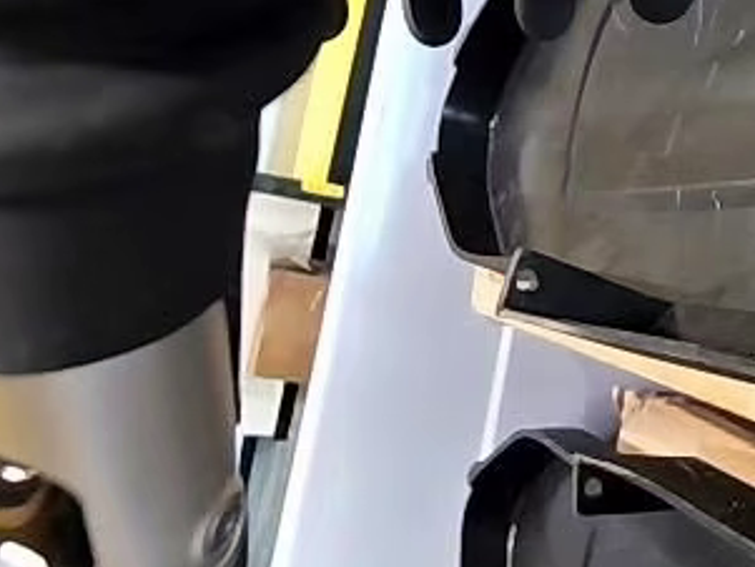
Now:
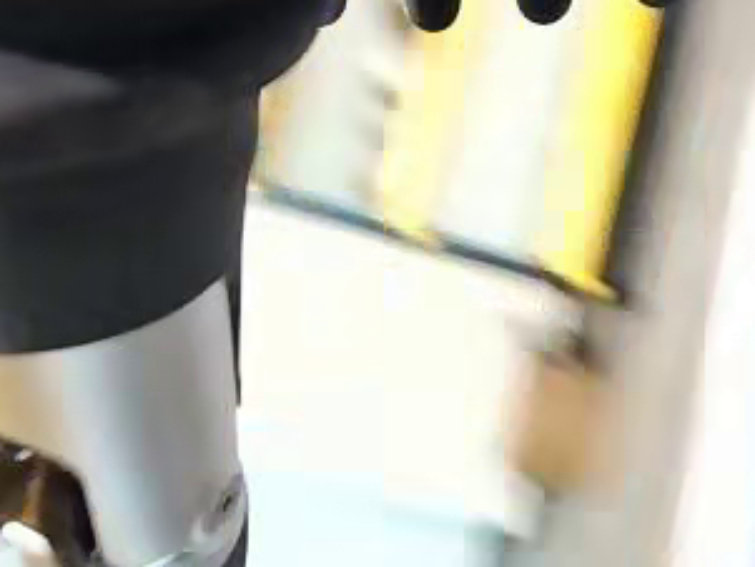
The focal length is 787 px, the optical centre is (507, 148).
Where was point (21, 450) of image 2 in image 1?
on the gripper
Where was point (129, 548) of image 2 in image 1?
on the gripper
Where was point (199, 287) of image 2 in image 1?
on the gripper
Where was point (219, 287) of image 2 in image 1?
on the gripper
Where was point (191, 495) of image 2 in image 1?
on the gripper
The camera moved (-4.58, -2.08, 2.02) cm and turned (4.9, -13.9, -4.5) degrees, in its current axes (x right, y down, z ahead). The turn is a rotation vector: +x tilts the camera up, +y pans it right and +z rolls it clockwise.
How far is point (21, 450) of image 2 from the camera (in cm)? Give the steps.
Same point in image 1: it moves with the camera, so can't triangulate
Depth by eye ≈ 6.7 cm
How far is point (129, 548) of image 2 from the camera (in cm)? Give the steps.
Same point in image 1: it moves with the camera, so can't triangulate
Depth by eye ≈ 7.3 cm
